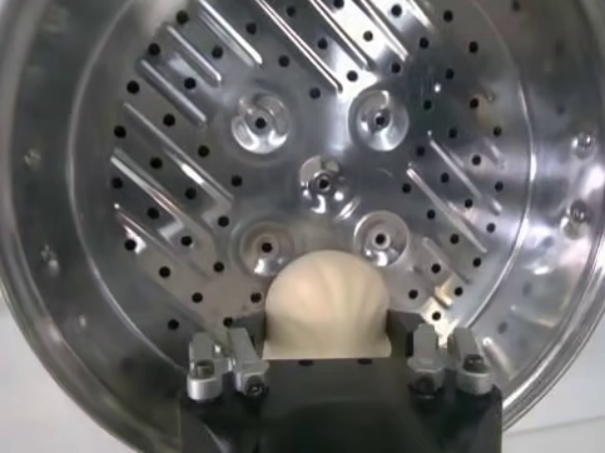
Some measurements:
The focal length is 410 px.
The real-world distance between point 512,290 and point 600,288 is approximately 5.9 cm.
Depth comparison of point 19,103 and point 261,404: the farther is point 19,103.
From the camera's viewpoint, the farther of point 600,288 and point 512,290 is point 512,290.
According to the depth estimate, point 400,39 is 24.5 cm from the camera.
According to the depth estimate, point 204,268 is 25.0 cm from the camera.
